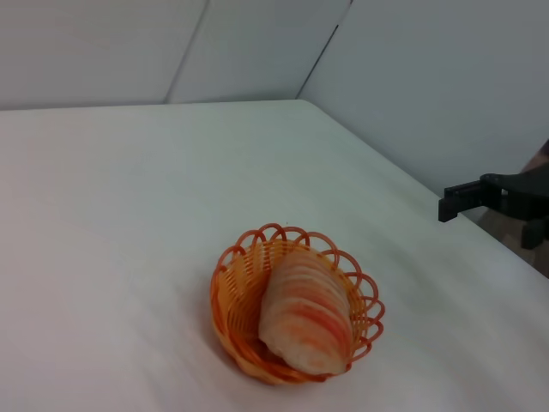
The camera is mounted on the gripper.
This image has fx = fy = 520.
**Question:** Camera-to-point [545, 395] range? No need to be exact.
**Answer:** approximately 53 cm

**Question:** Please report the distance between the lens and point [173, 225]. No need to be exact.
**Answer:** approximately 45 cm

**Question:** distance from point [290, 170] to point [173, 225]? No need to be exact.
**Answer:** approximately 25 cm

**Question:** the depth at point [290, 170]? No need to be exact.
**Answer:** approximately 67 cm

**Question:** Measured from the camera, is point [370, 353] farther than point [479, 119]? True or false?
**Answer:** false

